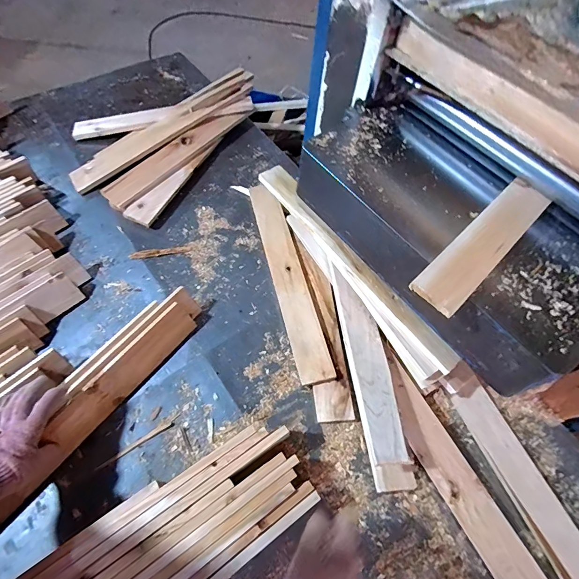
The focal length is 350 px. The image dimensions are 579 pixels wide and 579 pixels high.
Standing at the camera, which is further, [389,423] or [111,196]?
[111,196]

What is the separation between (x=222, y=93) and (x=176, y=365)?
2.476 ft

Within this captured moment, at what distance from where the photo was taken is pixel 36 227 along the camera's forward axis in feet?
2.464

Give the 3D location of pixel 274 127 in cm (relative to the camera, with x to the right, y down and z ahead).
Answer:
(-5.9, -64.8, 138.7)

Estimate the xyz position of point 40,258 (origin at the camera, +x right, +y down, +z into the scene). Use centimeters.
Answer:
(-51.5, -6.5, 71.8)

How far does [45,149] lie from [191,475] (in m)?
0.930

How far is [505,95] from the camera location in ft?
1.646

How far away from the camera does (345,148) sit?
61.9 centimetres

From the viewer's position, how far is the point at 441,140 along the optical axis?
0.657m

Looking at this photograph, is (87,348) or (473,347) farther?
(87,348)

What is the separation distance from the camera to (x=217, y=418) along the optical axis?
2.075ft

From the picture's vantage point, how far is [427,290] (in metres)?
0.469

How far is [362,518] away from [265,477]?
0.183 meters

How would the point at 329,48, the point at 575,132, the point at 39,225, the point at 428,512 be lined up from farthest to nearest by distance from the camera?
the point at 39,225, the point at 329,48, the point at 428,512, the point at 575,132

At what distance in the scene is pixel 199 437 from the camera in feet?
2.016

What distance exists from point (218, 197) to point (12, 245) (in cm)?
45.3

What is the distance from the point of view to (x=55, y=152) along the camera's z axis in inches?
36.51

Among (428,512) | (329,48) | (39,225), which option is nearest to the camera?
(428,512)

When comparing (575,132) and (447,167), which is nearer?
(575,132)

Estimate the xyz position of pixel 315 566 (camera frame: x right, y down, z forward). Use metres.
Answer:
(0.031, 0.330, 0.412)

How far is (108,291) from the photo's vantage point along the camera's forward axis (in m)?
0.742

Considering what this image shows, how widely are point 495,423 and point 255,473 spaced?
0.449 m

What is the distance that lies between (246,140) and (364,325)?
641 millimetres
